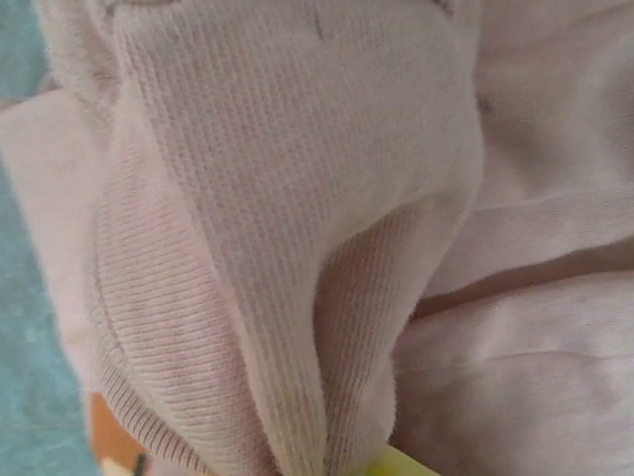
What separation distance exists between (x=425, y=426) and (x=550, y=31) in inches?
4.40

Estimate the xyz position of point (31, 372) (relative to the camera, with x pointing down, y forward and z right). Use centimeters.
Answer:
(7.0, 30.5, -14.8)

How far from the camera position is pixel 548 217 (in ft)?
0.492

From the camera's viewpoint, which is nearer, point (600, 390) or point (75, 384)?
point (600, 390)

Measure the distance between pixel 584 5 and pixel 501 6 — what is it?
0.059 feet

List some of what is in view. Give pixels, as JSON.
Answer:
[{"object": "dusty salmon-pink cotton t-shirt", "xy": [272, 197]}]

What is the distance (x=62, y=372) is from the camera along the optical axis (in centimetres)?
29.0

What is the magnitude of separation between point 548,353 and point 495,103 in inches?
2.58

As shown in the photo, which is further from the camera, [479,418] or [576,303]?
[479,418]

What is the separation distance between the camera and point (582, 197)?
0.144 m

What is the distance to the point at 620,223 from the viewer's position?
14.2 centimetres

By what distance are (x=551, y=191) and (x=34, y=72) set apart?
20.7 cm

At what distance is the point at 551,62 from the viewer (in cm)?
14.2

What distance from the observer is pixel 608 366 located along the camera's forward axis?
0.497 feet

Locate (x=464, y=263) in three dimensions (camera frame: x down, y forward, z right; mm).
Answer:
(7, 162, 39)

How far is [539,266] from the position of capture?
15.5cm

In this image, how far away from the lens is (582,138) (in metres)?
0.140

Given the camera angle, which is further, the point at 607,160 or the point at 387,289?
the point at 607,160
